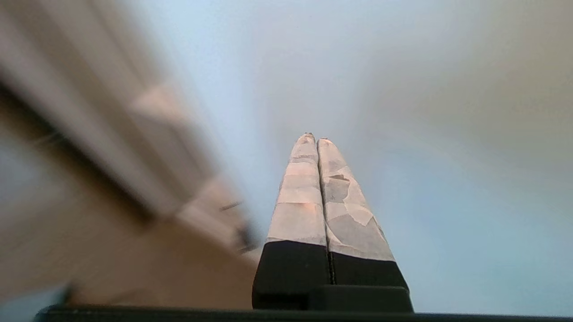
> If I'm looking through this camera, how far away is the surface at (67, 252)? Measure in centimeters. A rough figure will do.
117cm
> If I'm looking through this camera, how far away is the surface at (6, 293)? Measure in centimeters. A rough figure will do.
108cm
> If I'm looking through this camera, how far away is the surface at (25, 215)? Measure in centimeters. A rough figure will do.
131cm
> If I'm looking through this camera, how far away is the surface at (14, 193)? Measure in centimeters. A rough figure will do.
139cm
